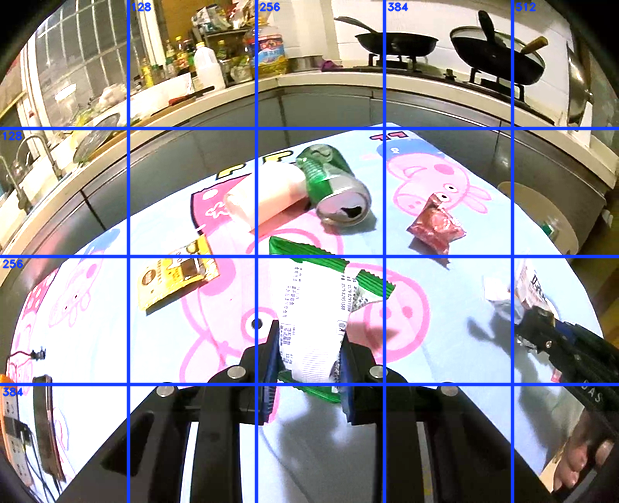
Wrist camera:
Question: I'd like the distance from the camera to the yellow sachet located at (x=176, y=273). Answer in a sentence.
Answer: The picture puts the yellow sachet located at (x=176, y=273) at a depth of 21.9 centimetres.

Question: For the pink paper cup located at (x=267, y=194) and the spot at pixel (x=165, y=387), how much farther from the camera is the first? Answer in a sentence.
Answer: Depth-wise, the pink paper cup located at (x=267, y=194) exceeds the spot at pixel (x=165, y=387) by 17.9 centimetres.

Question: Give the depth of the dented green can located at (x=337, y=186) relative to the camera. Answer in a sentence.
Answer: The camera sees the dented green can located at (x=337, y=186) at a depth of 20.0 centimetres.

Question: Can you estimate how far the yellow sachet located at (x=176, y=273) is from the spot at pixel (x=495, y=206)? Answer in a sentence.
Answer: The actual distance between the spot at pixel (x=495, y=206) and the yellow sachet located at (x=176, y=273) is close to 40.6 centimetres.

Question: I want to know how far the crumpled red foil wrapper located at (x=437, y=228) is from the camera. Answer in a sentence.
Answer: The picture puts the crumpled red foil wrapper located at (x=437, y=228) at a depth of 20.7 centimetres.

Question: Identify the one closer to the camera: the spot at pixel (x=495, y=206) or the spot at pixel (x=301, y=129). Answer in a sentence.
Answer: Comparing how far the spot at pixel (x=495, y=206) and the spot at pixel (x=301, y=129) are from the camera, the nearer is the spot at pixel (x=495, y=206).

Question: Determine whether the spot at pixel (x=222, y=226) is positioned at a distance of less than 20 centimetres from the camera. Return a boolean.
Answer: False

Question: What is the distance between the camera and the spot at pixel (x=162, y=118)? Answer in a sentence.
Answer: The z-distance from the camera to the spot at pixel (x=162, y=118) is 47.3 centimetres.

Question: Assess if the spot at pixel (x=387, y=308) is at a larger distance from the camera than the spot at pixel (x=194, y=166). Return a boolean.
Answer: False

